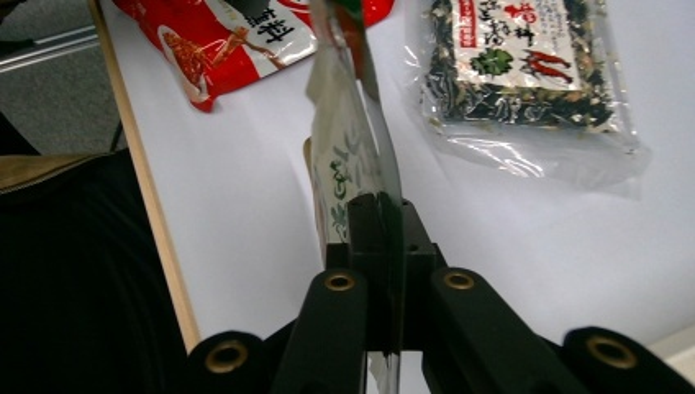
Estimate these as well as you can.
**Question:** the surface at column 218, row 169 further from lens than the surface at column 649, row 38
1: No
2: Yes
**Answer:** 1

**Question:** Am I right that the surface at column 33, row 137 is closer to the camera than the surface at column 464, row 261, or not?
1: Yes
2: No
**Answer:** 2

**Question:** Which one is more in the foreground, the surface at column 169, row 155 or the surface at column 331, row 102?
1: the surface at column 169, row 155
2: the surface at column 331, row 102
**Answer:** 2

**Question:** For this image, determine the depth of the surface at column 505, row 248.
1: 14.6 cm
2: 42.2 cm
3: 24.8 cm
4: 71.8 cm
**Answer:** 3

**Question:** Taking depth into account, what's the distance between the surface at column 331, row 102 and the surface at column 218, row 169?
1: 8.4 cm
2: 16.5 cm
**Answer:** 2

